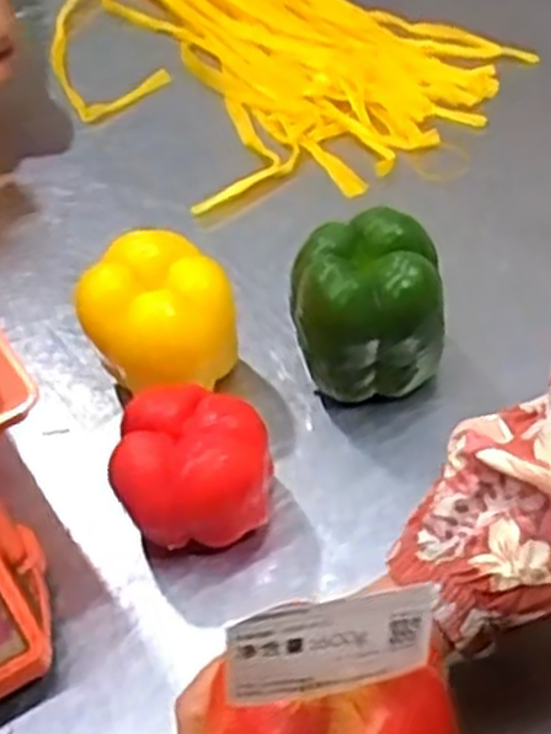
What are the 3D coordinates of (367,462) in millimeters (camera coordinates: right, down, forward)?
(54, 56, 553)

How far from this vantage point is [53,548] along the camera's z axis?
1.736 ft

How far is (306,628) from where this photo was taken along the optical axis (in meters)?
0.27

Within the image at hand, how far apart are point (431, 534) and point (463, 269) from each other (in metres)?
0.29

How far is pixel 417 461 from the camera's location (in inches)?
21.62

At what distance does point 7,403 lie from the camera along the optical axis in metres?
0.45

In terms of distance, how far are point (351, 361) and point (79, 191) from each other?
0.985 ft

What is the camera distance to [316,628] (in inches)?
10.72

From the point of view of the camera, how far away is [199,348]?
560 mm

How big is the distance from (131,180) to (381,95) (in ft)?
0.70

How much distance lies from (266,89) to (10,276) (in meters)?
0.27

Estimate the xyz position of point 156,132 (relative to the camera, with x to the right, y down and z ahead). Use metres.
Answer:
(-0.090, -0.183, 0.779)

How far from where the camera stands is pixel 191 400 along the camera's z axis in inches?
20.04

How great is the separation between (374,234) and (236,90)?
31.7 centimetres

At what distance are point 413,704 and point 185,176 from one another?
20.54 inches

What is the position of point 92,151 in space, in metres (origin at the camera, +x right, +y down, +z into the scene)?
(-0.137, -0.164, 0.767)

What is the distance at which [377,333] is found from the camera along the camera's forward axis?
1.746 ft

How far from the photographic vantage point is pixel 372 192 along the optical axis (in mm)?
718
